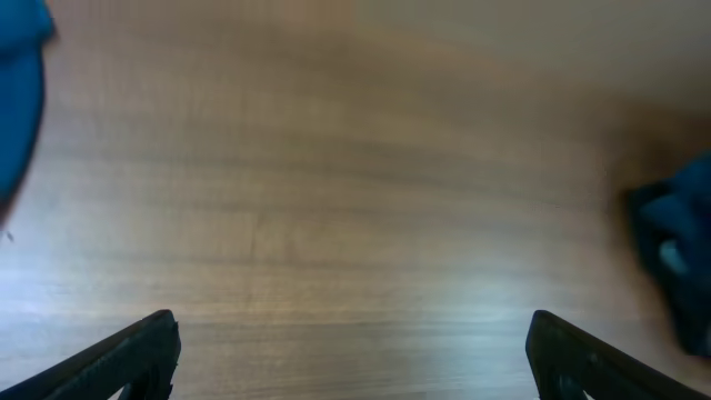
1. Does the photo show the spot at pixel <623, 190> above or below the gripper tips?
Above.
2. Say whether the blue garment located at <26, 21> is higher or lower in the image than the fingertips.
Higher.
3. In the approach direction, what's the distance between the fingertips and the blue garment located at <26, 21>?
Approx. 28.8 cm.
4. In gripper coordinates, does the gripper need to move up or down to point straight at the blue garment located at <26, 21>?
Up.
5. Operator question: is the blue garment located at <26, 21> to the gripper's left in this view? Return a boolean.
true
